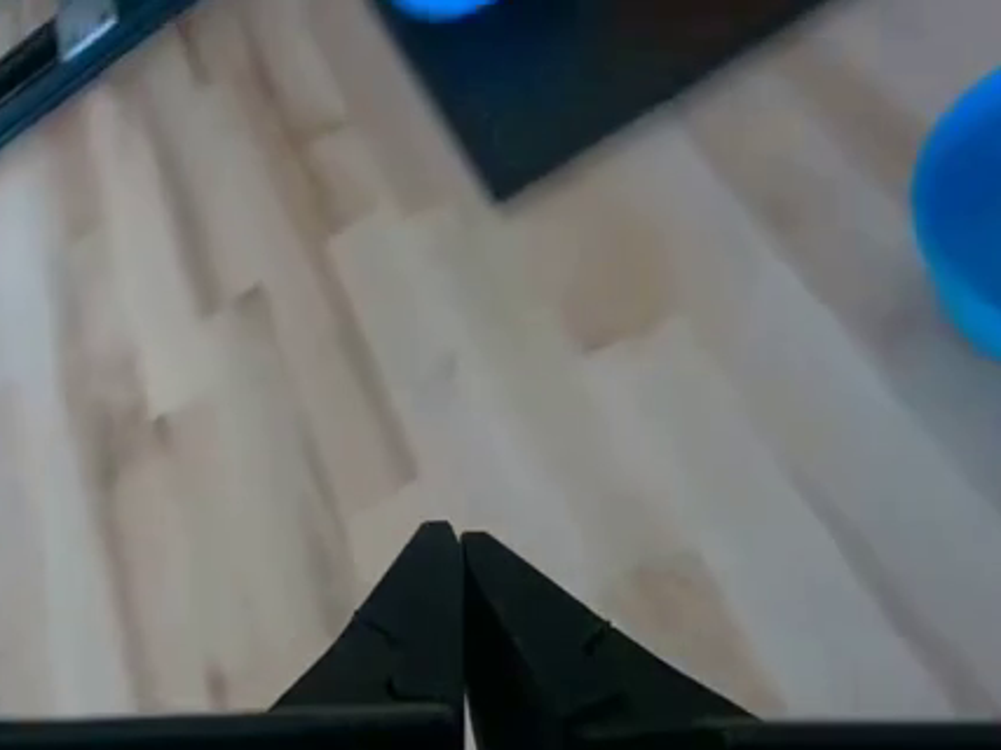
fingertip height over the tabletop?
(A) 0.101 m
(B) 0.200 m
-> (B) 0.200 m
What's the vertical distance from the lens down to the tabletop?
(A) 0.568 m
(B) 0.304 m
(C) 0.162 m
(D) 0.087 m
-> (B) 0.304 m
